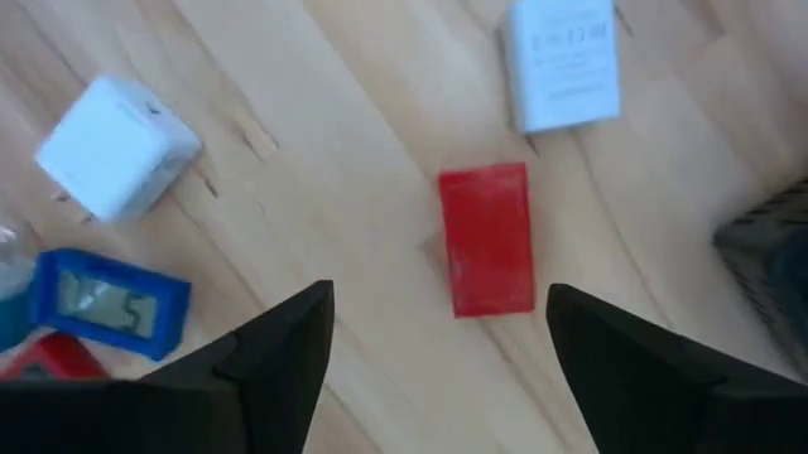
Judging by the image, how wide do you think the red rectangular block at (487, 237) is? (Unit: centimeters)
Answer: 3.3 centimeters
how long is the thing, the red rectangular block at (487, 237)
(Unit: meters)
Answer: 0.060 meters
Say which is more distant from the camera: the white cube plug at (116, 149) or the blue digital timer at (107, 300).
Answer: The blue digital timer
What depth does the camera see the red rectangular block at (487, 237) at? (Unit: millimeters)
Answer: 161 millimeters
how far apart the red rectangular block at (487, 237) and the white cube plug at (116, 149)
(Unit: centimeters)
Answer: 14.6 centimeters
